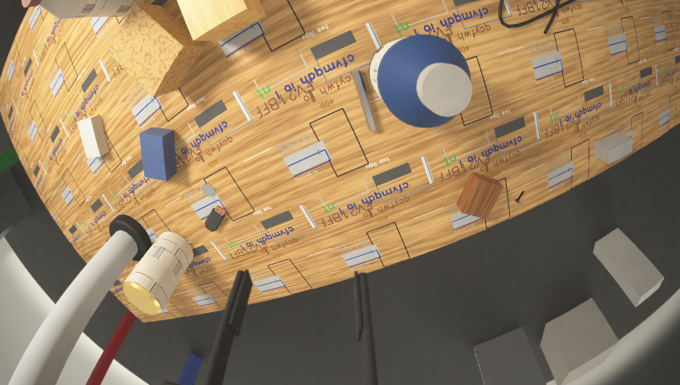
<question>The plug seen at <215, 218> sits on which side of the fingers, left or right?</question>
<answer>The answer is left.</answer>
<question>Determine if the end effector, advanced 9 cm along its pointing direction, would still be short of the block seen at <158, 153>.</question>
<answer>yes</answer>
<question>How does the arm need to move the fingertips, in the gripper frame, to reach the driver bit seen at <364, 100>?</question>
<answer>Travel 4.4 cm to the right, 3.3 cm up and 20.0 cm forward.</answer>
<question>What two moves in the plane perpendicular to the gripper's axis would put the TCP in line with the box seen at <155, 49>?</question>
<answer>Needs 16.6 cm to the left and 10.8 cm up to point at the box seen at <155, 49>.</answer>
